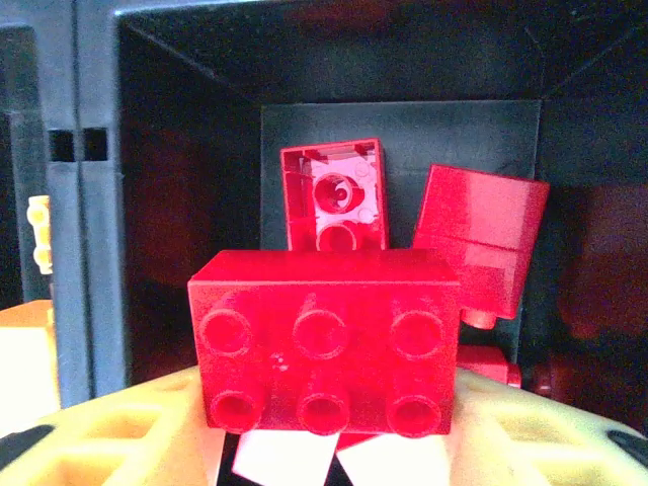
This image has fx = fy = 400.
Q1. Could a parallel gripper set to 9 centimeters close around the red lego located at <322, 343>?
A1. Yes.

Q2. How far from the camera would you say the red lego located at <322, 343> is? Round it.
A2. 7 centimeters.

